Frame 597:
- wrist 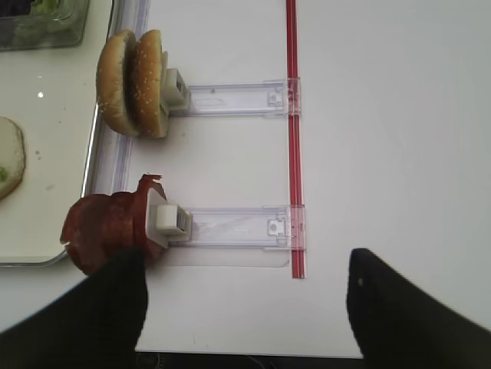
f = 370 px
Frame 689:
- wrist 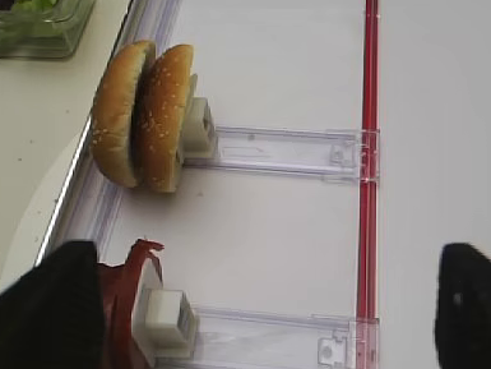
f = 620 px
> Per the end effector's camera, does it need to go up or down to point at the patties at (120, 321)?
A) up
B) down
B
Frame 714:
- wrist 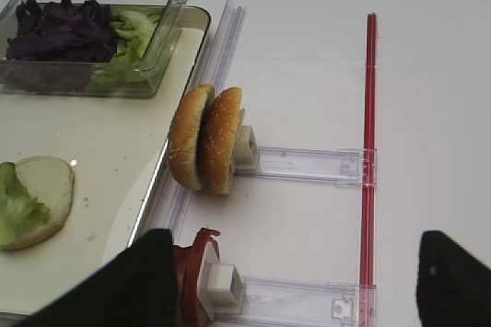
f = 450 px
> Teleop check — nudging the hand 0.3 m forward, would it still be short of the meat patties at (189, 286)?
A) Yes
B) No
B
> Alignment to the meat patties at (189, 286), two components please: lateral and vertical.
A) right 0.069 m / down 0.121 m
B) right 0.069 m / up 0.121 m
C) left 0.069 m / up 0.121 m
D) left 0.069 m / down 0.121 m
D
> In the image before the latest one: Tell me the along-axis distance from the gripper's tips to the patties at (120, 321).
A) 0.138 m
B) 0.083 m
A
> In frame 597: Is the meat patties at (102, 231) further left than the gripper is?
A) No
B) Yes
B
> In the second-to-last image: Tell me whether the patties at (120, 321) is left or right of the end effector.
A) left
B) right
A
